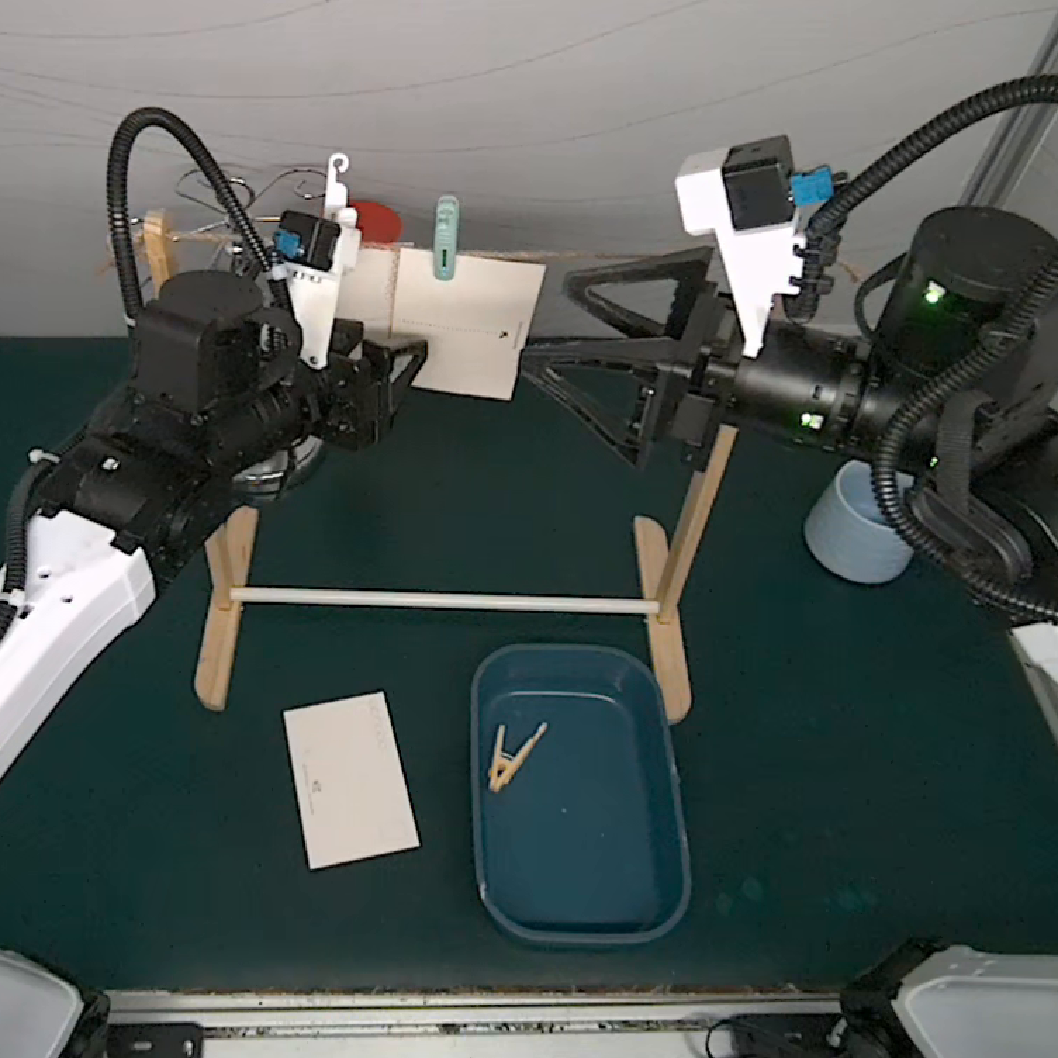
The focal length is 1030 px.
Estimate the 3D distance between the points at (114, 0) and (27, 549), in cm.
63.0
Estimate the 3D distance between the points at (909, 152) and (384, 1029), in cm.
70.7
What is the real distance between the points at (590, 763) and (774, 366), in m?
0.522
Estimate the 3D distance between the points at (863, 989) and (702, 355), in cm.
48.3
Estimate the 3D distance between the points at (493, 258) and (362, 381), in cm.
13.7
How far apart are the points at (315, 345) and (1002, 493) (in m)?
0.378
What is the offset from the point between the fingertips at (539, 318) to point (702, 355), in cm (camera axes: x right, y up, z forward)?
6.4, -2.5, -7.3
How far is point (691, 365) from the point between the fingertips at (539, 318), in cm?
10.5
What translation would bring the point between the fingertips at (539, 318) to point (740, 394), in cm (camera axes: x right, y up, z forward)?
8.8, -4.3, -5.3
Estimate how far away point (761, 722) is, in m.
0.934
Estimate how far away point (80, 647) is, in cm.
50.4
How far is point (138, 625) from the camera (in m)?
0.541
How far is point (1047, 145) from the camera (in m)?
1.037
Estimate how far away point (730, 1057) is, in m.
0.762
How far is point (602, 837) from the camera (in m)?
0.858
